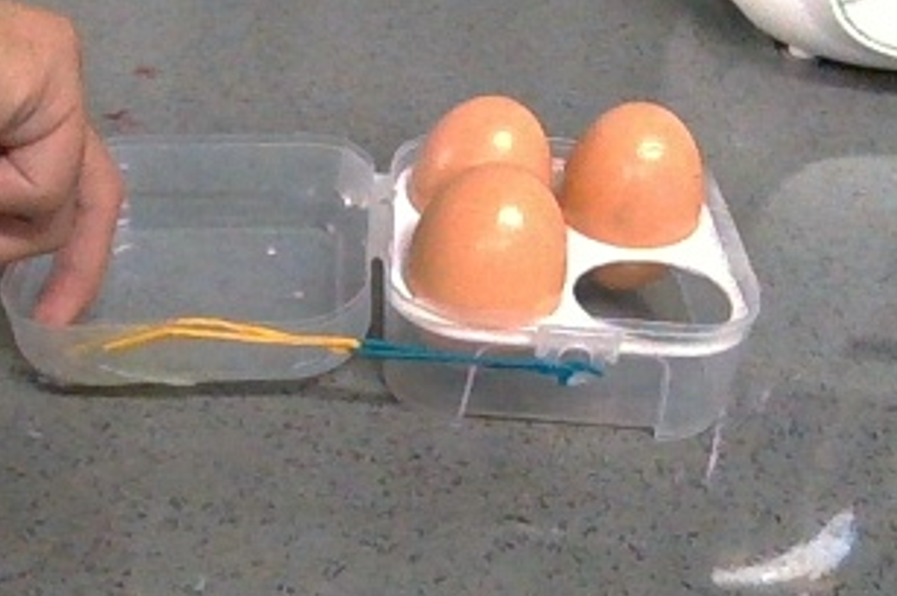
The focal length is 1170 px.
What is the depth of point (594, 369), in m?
0.297
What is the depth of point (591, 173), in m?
0.342
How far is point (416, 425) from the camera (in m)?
0.318
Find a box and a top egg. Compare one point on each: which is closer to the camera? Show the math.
Box: pixel (246, 229), depth ≈ 40.2 cm
Top egg: pixel (492, 127), depth ≈ 34.0 cm
Comparison: 34.0 < 40.2
Closer to the camera: top egg
